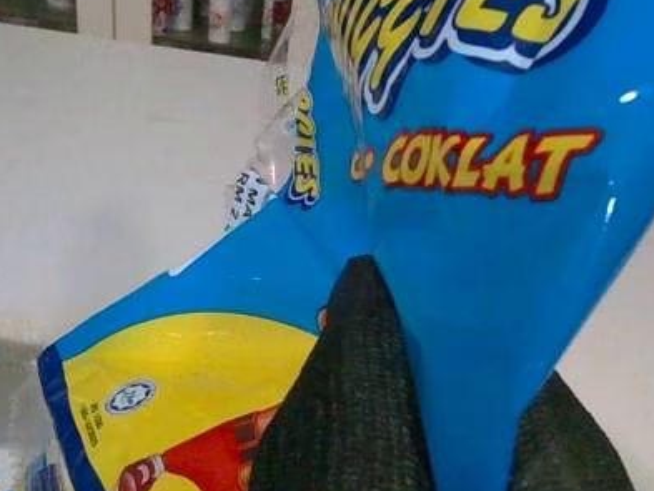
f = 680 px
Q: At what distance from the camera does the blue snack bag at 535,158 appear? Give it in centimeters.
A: Estimated at 7 cm.
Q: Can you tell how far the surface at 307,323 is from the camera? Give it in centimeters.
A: Roughly 12 cm from the viewpoint.
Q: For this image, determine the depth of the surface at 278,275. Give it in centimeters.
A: 14 cm or so.
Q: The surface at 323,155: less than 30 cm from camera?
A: Yes
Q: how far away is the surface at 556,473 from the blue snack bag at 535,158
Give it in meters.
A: About 0.03 m.
